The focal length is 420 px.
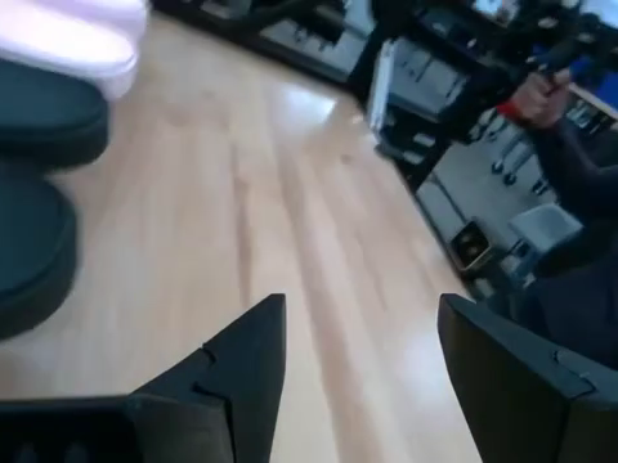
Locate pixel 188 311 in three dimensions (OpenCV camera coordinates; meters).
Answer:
(-0.065, 0.044, 0.229)

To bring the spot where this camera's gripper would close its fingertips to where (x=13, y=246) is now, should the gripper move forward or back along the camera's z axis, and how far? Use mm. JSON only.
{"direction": "forward", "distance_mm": 29}

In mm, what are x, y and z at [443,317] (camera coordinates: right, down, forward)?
(33, 21, 100)

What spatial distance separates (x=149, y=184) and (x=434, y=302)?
0.242m

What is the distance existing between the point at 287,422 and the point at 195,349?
59 mm

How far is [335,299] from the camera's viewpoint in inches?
11.55

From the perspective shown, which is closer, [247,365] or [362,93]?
[247,365]

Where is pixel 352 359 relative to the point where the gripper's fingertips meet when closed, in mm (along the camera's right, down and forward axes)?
(13, 60, 149)

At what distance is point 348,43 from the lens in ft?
2.201

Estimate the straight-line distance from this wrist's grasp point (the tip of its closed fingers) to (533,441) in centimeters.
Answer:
5.1

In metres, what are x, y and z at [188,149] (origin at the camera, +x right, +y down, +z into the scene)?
(-0.101, -0.069, 0.356)

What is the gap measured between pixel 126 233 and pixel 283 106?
33.5cm

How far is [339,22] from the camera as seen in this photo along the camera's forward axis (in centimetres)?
65.2

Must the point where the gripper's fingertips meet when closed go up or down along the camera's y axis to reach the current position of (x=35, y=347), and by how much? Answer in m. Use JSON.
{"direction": "down", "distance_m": 0.029}

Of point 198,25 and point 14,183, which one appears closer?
point 14,183

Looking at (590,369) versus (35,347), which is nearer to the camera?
(590,369)

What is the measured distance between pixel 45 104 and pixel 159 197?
10.0cm

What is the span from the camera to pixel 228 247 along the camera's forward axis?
0.932 ft

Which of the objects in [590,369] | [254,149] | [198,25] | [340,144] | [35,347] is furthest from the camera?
[198,25]

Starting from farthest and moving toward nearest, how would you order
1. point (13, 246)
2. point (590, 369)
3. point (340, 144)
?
1. point (340, 144)
2. point (13, 246)
3. point (590, 369)

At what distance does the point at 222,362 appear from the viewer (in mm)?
69

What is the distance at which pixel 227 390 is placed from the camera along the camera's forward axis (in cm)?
6.0

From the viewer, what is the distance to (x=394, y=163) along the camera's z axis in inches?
21.64

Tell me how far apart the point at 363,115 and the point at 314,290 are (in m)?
0.427

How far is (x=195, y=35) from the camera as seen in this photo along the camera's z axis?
1.926ft

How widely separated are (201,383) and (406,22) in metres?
0.675

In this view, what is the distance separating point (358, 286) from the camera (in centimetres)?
31.7
